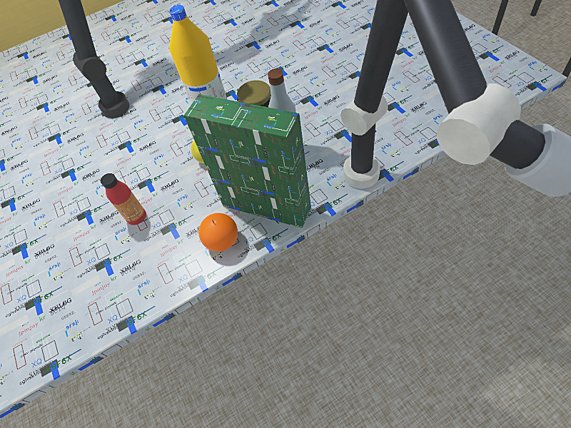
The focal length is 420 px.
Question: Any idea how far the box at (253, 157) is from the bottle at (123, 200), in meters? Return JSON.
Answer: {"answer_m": 0.319}

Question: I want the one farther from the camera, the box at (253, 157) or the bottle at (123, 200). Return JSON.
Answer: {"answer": "bottle"}

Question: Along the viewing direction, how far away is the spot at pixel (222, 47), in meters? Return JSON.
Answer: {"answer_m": 1.276}

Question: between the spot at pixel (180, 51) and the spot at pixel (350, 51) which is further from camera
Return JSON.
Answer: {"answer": "spot at pixel (350, 51)"}

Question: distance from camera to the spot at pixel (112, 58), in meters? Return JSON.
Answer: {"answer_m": 1.313}

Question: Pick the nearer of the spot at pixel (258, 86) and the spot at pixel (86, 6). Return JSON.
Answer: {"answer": "spot at pixel (258, 86)"}

